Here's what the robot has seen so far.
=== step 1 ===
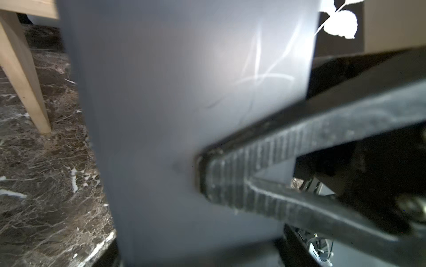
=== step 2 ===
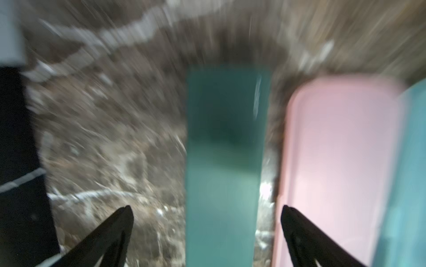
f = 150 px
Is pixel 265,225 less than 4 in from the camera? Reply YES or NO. NO
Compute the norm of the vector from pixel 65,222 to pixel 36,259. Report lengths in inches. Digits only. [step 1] 1.6
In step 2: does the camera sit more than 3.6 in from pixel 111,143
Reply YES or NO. YES
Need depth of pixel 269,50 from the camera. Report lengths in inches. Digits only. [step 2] 5.3
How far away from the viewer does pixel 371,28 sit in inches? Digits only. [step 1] 19.0
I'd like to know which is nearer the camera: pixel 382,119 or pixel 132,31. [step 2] pixel 382,119
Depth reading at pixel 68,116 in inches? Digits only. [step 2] 7.7
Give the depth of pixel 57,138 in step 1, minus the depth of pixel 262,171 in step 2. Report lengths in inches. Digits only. 4.6
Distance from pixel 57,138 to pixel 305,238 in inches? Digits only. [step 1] 14.9
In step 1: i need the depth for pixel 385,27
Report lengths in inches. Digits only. 18.2
